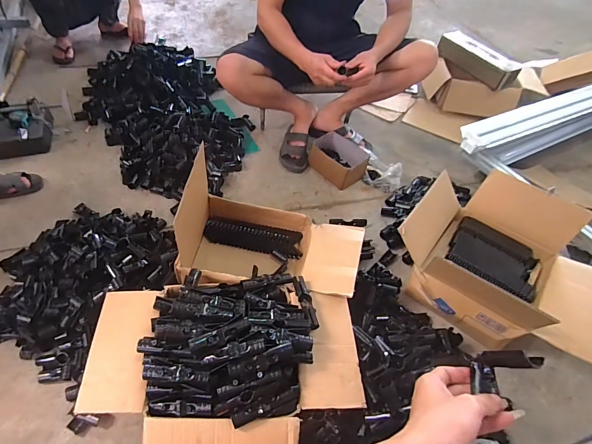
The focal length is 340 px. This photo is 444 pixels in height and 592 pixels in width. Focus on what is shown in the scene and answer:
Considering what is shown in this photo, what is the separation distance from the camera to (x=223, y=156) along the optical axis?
1.256 metres

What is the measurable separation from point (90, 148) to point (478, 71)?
1.640m

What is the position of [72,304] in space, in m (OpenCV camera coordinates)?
(-0.553, 0.204, 0.770)

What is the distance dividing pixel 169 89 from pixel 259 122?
408mm

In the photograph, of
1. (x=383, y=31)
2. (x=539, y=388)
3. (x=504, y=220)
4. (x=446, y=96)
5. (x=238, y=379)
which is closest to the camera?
(x=238, y=379)

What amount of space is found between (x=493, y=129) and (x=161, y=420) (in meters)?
1.287

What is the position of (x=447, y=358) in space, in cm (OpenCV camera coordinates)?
(36.7, 33.7, 87.5)

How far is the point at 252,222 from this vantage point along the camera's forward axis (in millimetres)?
1064

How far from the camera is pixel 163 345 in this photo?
0.646 metres

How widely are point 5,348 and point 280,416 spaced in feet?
2.269

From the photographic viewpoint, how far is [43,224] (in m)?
1.003

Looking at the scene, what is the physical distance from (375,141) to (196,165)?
3.160 ft

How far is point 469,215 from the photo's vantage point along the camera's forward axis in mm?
1121

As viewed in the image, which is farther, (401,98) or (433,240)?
(401,98)

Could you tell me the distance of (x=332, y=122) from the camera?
140.0 centimetres

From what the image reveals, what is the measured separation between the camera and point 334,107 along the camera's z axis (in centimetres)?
137.2

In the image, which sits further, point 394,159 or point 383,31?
point 394,159

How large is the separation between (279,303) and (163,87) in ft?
3.567

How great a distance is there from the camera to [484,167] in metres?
1.279

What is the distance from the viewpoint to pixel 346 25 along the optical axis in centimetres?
124.3

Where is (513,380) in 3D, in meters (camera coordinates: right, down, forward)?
(0.536, 0.398, 0.905)

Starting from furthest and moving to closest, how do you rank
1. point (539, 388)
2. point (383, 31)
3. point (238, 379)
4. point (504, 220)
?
1. point (383, 31)
2. point (504, 220)
3. point (539, 388)
4. point (238, 379)

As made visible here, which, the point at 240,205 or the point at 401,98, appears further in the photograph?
the point at 401,98
